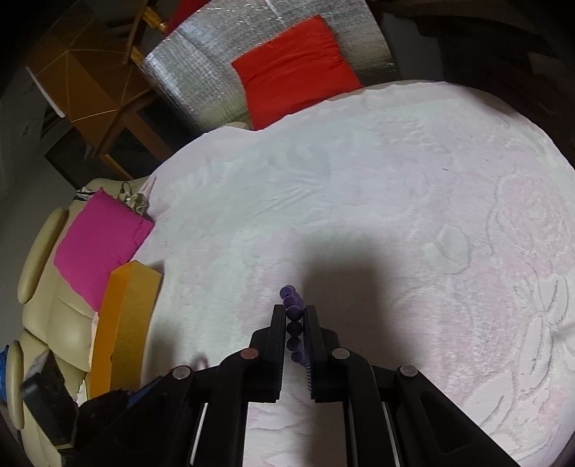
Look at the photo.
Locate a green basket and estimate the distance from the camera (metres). green basket not found
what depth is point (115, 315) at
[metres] 0.396 m
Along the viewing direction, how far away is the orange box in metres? 0.271 m
